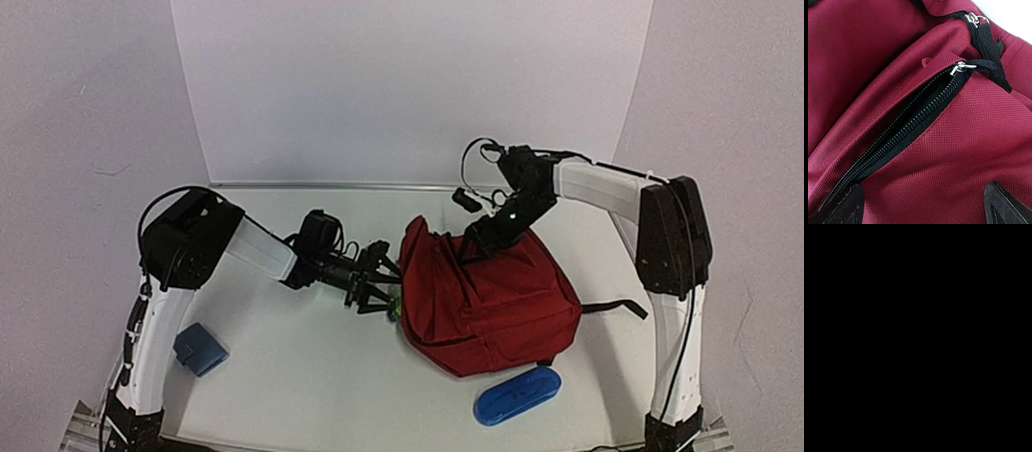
jaw tip to the black zip located at column 895, row 136 distance: 4.0 cm
